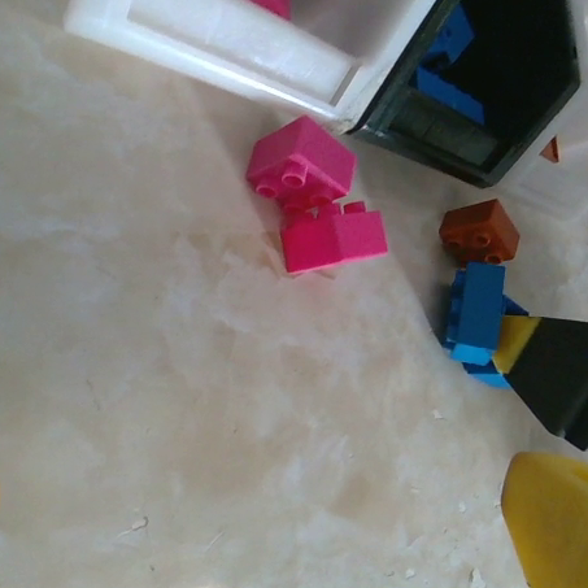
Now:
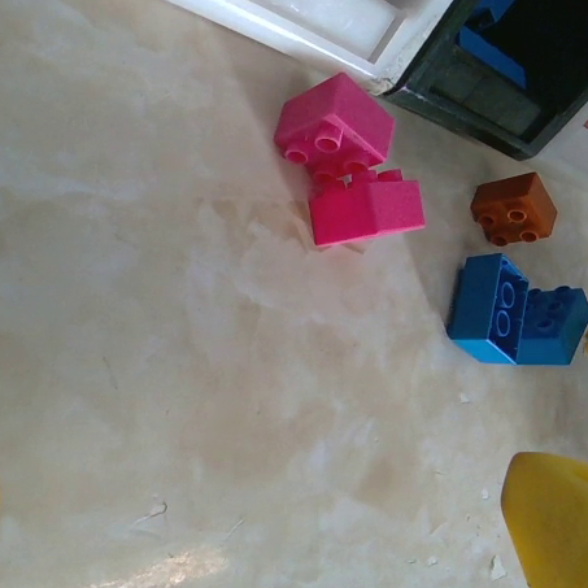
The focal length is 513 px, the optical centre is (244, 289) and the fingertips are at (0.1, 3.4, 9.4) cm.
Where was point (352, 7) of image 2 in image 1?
[312, 58]
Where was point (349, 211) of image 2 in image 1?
[316, 241]
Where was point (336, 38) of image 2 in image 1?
[299, 85]
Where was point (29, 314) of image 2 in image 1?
[18, 343]
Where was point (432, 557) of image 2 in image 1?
[410, 570]
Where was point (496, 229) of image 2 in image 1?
[463, 253]
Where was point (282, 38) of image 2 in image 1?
[248, 87]
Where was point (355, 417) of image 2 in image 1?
[329, 434]
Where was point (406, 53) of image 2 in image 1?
[364, 97]
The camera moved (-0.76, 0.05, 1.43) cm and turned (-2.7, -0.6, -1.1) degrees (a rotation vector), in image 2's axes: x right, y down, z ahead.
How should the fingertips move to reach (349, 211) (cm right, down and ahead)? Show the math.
Same point in image 1: (316, 241)
Lens distortion: small
With the camera's turn undone = (316, 241) rotated by (2.7, 0.6, 1.1) degrees = (323, 218)
Shift in x = 323 - 349 = -26 px
Pixels from centre = 323 - 244 = 79 px
Depth = (focal length * move right - pixels from centre * move ahead) / shift = (513 * (-0.76) - 79 * 1.43) / (-26) = (-389.88 - 112.97) / (-26) = -502.85 / (-26) = 19.3 cm
Right of the camera = (x - centre x) * depth / focal length = (349 - 244) * 19.3 / 513 = 4.0 cm
Down from the camera = (y - centre y) * depth / focal length = (211 - 289) * 19.3 / 513 = -2.9 cm
From the fingertips = (right, down, depth) - fingertips = (4.0, -2.9, 19.3) - (0.1, 3.4, 9.4) = (3.9, -6.3, 9.9) cm
If I closed now, would that point be between the fingertips? no
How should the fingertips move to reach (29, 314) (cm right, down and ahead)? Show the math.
Same point in image 1: (18, 343)
Lens distortion: small
With the camera's turn undone = (18, 343) rotated by (2.7, 0.6, 1.1) degrees = (24, 314)
Shift in x = 24 - 29 = -5 px, too small to triangulate
Estimated depth ~ 14.0 cm
Right of the camera = (x - centre x) * depth / focal length = (29 - 244) * 14.0 / 513 = -5.9 cm
Down from the camera = (y - centre y) * depth / focal length = (314 - 289) * 14.0 / 513 = 0.7 cm
From the fingertips = (right, down, depth) - fingertips = (-5.9, 0.7, 14.0) - (0.1, 3.4, 9.4) = (-6.0, -2.7, 4.6) cm
If I closed now, would that point be between the fingertips? no
